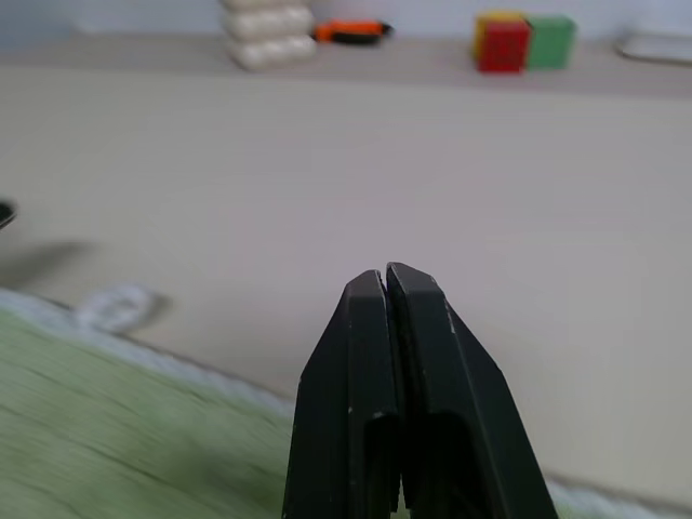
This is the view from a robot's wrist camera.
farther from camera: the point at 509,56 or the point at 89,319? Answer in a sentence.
Between the point at 509,56 and the point at 89,319, the object deeper in the scene is the point at 509,56.

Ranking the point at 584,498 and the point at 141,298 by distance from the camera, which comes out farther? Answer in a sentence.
When the point at 584,498 and the point at 141,298 are compared by camera distance, the farther is the point at 141,298.

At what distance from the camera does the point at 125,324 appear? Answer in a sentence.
In camera coordinates, the point at 125,324 has a depth of 0.165 m.

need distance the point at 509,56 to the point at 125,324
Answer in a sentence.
distance from the point at 509,56 to the point at 125,324 is roughly 0.395 m

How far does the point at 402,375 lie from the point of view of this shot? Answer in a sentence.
Measured from the camera, the point at 402,375 is 0.069 m away.

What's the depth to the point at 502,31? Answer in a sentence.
The range from the camera to the point at 502,31 is 0.384 m.

